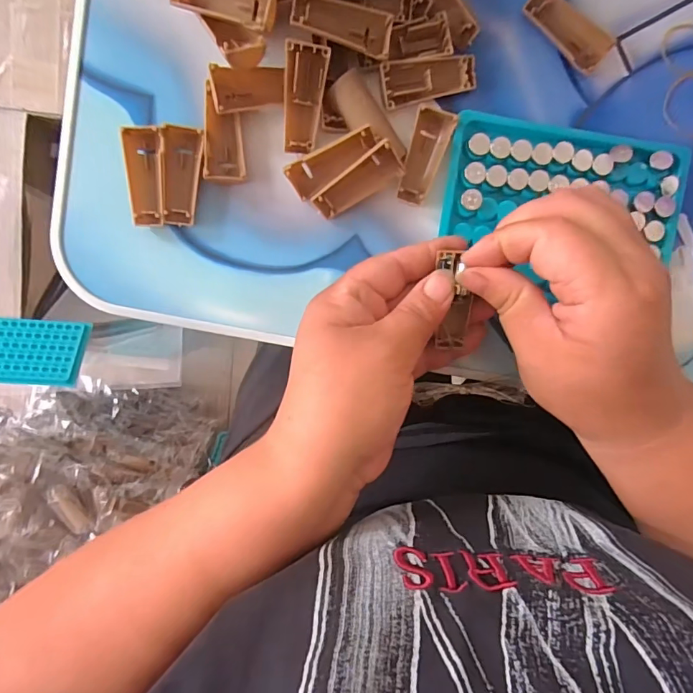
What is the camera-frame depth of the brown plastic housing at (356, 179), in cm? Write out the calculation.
Opposite edges: (321, 214), (394, 154)
True size across the view ~ 5.1 cm
Size in pixels = sqrt((394 - 321)**2 + (214 - 154)**2) = 94 px
Focal length ~ 450 px
Depth = focal length * true size / size in pixels = 450 * 5.1 / 94 = 24.4 cm
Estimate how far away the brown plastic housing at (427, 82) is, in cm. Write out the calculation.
Opposite edges: (381, 86), (475, 75)
True size across the view ~ 5.0 cm
Size in pixels = sqrt((475 - 381)**2 + (86 - 75)**2) = 95 px
Depth = focal length * true size / size in pixels = 450 * 5.0 / 95 = 23.7 cm
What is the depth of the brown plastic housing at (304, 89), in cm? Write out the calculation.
Opposite edges: (308, 42), (302, 153)
True size across the view ~ 5.7 cm
Size in pixels = sqrt((308 - 302)**2 + (153 - 42)**2) = 111 px
Depth = focal length * true size / size in pixels = 450 * 5.7 / 111 = 23.1 cm
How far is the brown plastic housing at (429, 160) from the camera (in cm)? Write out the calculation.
Opposite edges: (439, 108), (407, 202)
True size across the view ~ 5.4 cm
Size in pixels = sqrt((439 - 407)**2 + (202 - 108)**2) = 99 px
Depth = focal length * true size / size in pixels = 450 * 5.4 / 99 = 24.5 cm
